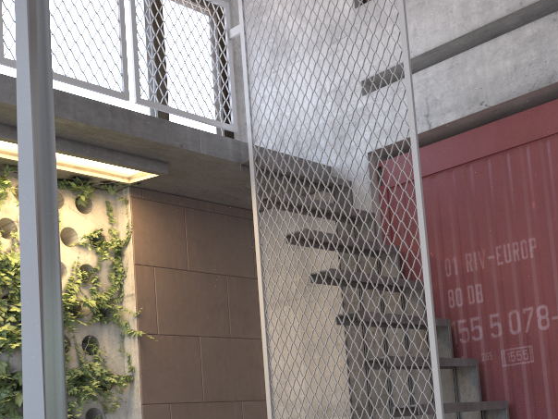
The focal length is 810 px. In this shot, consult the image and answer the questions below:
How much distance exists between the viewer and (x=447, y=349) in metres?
5.41

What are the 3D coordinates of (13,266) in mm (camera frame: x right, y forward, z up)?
(-1720, 5318, -376)

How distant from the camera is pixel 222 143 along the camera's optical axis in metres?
5.63

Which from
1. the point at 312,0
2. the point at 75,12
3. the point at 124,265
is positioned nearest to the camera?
the point at 124,265

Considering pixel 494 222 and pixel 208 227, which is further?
pixel 208 227

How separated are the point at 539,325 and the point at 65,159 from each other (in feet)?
10.6

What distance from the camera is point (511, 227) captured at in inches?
211

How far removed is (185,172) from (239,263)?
109 cm

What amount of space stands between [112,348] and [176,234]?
3.31 ft

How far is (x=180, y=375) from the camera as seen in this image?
589 cm

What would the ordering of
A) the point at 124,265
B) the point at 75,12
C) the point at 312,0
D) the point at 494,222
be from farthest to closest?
the point at 312,0 > the point at 75,12 > the point at 124,265 > the point at 494,222

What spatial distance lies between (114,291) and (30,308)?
4161mm

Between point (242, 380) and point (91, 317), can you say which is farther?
point (242, 380)

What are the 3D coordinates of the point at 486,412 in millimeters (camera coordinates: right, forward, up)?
(1356, 5124, -1316)

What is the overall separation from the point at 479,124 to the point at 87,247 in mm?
2886

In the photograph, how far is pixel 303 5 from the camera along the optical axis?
6.91 m

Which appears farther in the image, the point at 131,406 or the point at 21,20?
the point at 131,406

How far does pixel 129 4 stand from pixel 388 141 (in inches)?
79.3

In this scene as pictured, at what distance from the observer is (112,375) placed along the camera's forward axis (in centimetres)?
565

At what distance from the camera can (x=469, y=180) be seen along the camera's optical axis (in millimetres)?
5651

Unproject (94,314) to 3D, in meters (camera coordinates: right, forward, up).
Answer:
(-1.31, 5.74, -0.74)

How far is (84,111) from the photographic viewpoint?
4.90 meters

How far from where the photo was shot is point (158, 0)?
6.94 meters
